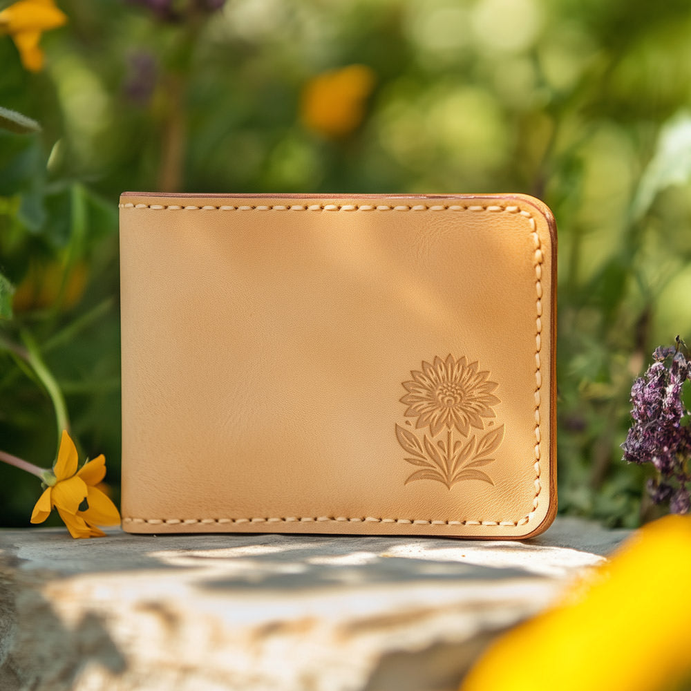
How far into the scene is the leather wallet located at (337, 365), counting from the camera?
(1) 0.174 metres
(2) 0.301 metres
(2)
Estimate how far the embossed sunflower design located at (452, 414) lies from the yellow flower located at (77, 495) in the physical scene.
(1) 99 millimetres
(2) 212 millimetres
(1)
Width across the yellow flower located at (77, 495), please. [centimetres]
2.8 centimetres.
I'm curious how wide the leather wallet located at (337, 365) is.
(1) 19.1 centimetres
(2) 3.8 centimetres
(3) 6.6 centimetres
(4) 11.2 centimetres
(4)
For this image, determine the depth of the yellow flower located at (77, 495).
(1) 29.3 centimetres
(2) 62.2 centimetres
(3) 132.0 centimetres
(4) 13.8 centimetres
(1)
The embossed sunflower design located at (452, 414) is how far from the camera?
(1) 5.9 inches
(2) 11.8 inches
(2)
